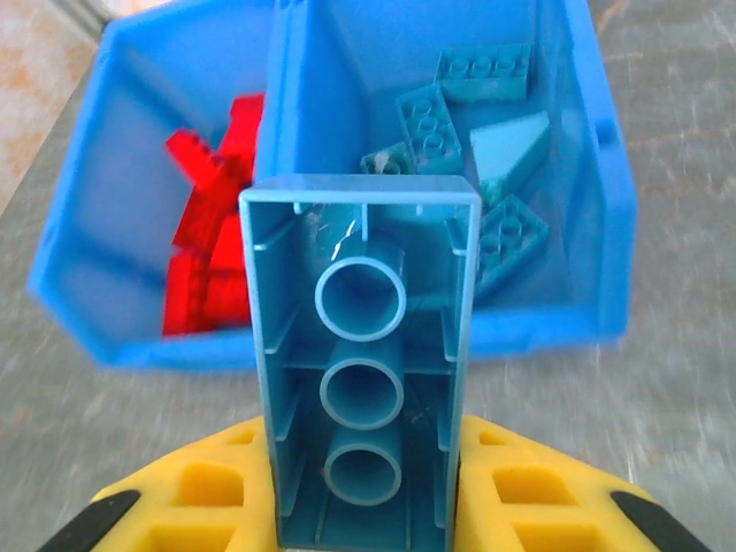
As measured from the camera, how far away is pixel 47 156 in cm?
48.4

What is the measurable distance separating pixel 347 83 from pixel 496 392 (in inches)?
8.97

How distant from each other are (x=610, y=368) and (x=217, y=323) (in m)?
0.251

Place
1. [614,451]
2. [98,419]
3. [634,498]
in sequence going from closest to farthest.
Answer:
[634,498] → [614,451] → [98,419]

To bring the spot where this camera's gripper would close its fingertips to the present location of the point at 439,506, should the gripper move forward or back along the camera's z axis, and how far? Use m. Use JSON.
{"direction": "back", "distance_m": 0.017}

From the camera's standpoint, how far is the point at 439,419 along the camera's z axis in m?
0.077

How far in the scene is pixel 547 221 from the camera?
0.903 feet

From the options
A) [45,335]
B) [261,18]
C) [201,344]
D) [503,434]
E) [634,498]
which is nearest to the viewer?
[634,498]

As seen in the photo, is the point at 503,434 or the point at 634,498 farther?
the point at 503,434

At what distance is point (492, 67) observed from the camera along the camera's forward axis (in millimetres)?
315

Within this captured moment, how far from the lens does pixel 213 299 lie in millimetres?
315

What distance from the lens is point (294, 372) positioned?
0.267 ft

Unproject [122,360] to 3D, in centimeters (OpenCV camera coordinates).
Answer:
(-15.8, 5.6, 28.2)

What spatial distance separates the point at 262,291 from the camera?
6.9 centimetres

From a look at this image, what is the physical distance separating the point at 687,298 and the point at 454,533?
0.240 m

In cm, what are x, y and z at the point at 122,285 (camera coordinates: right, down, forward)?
(-16.8, 0.9, 30.0)

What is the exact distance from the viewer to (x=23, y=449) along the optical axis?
352 millimetres

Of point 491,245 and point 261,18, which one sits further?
point 261,18

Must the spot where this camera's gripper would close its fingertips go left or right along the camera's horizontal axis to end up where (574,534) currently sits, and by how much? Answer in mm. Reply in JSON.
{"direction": "right", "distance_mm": 25}

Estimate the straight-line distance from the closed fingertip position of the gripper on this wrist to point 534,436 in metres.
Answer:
0.185

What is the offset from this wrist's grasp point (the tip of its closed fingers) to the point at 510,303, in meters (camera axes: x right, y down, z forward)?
(0.082, -0.017, 0.178)

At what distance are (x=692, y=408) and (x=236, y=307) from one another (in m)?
0.274

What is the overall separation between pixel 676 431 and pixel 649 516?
0.213 m

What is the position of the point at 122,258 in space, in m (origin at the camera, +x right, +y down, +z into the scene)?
(-0.169, -0.010, 0.302)

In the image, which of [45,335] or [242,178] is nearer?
[242,178]

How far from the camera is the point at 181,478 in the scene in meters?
0.067

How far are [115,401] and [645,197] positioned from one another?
397 mm
